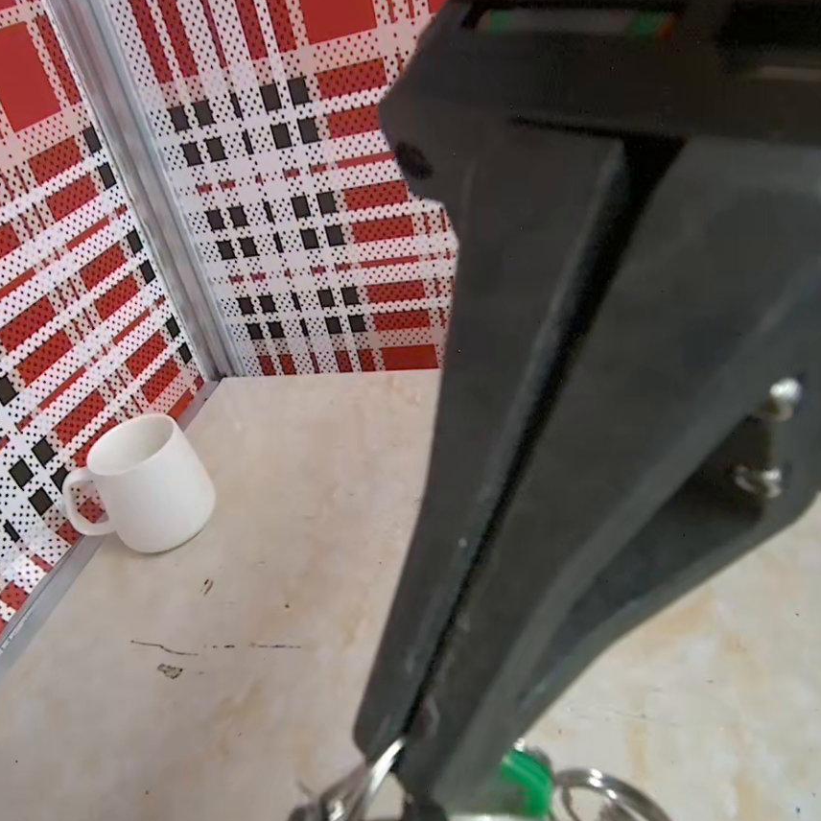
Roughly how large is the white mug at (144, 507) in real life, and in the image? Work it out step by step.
Physical span ≈ 11.2 cm
Edges: (102, 435), (169, 549)
Span in the image = sqrt((169 - 102)^2 + (549 - 435)^2) = 132 px
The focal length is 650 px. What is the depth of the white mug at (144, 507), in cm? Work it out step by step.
Depth = focal length * physical span / span in the image = 650 * 11.2 / 132 = 55.2 cm
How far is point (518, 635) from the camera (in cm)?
7.6
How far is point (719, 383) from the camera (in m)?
0.066
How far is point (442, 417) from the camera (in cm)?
8.5
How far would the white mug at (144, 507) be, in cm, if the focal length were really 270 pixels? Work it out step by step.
Depth = focal length * physical span / span in the image = 270 * 11.2 / 132 = 22.9 cm
